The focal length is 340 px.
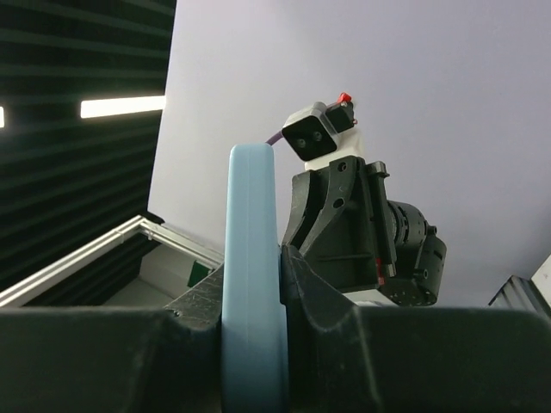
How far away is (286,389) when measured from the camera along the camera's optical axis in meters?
0.070

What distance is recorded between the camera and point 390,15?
2.089ft

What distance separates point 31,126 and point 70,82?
15.66 inches

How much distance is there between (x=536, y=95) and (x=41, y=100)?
8.429 ft

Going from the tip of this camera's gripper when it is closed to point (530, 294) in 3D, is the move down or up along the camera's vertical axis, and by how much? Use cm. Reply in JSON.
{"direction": "down", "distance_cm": 15.6}

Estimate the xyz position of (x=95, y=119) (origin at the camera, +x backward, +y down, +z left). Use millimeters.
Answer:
(-2680, -688, 1423)

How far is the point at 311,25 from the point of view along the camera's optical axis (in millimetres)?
685

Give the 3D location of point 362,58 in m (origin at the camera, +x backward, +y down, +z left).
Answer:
(-0.678, -0.295, -0.178)

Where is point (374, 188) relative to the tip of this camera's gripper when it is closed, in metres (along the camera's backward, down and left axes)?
(-0.119, -0.032, -0.083)

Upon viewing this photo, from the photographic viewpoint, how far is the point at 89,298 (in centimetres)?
339.7

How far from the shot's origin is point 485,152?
667mm

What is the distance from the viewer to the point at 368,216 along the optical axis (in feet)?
0.842

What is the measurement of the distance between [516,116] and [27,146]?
265.7 cm

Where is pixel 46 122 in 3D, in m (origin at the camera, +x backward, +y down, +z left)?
(-2.272, -0.561, 1.543)

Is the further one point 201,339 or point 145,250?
point 145,250

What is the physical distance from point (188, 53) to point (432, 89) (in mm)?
541

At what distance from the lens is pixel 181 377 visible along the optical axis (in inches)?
1.40

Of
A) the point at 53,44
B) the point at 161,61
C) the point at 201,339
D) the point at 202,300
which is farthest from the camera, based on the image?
the point at 161,61

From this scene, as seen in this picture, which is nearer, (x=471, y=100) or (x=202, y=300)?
(x=202, y=300)

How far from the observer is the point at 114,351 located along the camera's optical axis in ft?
0.101

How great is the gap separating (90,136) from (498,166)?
282.4 cm

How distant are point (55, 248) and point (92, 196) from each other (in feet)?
1.717

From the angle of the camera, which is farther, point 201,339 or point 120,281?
point 120,281

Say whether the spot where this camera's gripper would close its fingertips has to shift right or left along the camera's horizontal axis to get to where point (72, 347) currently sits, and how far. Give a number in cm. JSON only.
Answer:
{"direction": "left", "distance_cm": 1.6}

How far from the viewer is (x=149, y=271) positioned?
393.8 centimetres

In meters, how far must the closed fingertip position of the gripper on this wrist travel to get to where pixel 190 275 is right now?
3.568

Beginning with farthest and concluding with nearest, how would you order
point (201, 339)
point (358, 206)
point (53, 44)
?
point (53, 44)
point (358, 206)
point (201, 339)
